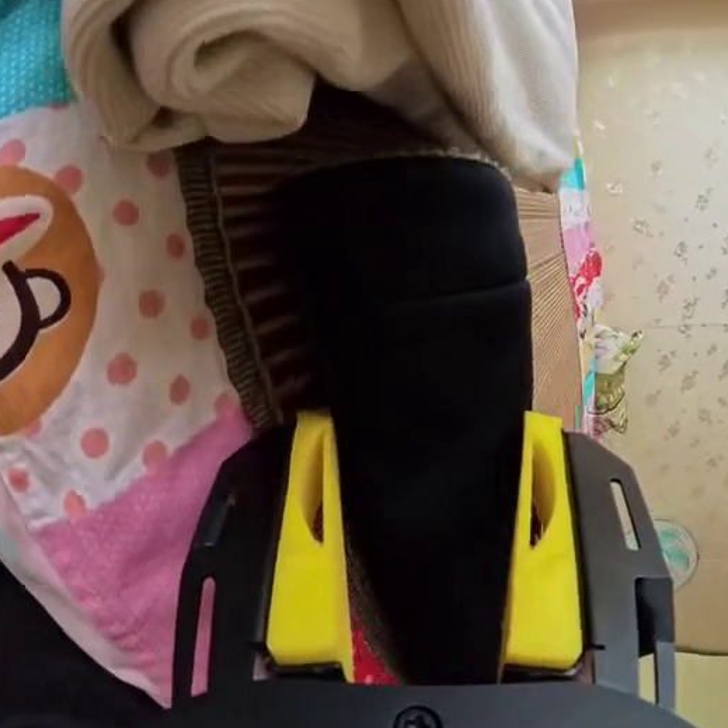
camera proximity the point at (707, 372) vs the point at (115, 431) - The point at (115, 431).
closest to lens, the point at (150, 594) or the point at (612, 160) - The point at (150, 594).
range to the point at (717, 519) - 1.42 meters.
